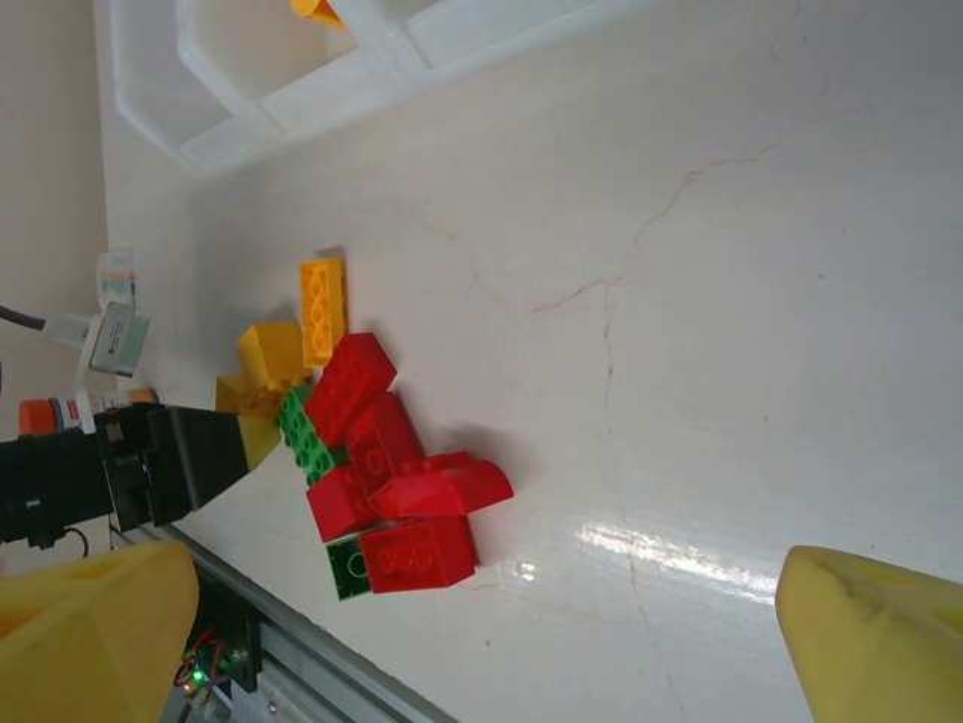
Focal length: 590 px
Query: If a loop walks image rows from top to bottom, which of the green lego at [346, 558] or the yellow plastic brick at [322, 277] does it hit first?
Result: the yellow plastic brick
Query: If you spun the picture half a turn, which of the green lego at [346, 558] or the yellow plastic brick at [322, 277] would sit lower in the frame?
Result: the yellow plastic brick
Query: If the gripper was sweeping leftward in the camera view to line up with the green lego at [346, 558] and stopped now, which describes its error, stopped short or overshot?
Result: stopped short
